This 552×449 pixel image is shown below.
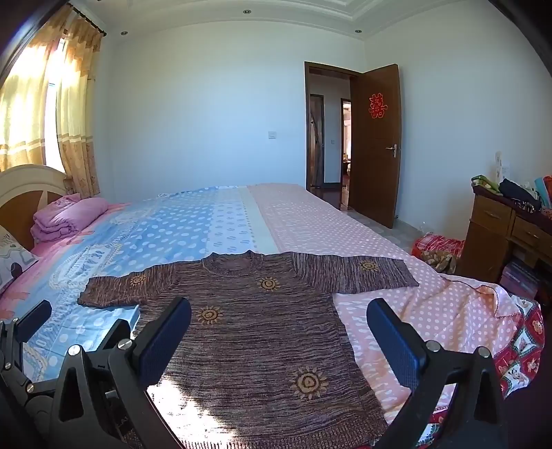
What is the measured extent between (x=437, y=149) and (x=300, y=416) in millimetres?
2291

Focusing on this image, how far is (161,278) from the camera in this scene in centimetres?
49.5

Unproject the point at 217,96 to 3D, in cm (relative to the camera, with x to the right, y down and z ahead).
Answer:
(-70.3, -162.6, 197.7)

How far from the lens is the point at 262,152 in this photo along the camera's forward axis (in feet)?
7.73

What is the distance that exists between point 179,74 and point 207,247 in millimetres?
2414

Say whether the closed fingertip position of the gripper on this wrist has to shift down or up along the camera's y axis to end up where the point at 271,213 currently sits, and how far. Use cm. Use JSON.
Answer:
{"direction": "up", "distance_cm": 14.8}

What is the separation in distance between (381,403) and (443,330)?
0.663 ft

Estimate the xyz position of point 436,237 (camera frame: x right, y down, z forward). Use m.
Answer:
(1.435, -0.005, 1.541)

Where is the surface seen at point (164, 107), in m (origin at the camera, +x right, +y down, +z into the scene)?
(-1.325, -1.519, 1.862)

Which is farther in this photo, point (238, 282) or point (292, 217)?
point (292, 217)

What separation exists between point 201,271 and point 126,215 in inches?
35.99

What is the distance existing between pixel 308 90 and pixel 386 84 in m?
0.98

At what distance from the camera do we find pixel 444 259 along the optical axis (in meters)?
1.20

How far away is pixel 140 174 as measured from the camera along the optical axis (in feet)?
6.82

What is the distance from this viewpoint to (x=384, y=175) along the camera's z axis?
7.446ft

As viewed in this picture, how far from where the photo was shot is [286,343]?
0.33 meters

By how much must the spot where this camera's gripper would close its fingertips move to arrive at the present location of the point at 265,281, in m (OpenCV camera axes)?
(-0.032, 0.064, 0.359)

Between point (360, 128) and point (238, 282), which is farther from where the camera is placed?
point (360, 128)

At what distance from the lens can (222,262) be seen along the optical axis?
22.36 inches

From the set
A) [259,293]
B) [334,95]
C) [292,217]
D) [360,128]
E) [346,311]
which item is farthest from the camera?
[334,95]

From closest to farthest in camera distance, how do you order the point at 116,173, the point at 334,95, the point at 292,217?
the point at 292,217 → the point at 116,173 → the point at 334,95

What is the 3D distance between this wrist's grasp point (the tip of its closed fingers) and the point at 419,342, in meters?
0.09

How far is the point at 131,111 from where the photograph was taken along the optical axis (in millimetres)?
1747

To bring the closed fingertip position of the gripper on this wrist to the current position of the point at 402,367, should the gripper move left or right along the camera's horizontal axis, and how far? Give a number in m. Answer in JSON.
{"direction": "right", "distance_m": 0.052}

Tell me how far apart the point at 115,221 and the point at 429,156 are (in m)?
2.65

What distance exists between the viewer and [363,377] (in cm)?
25.6
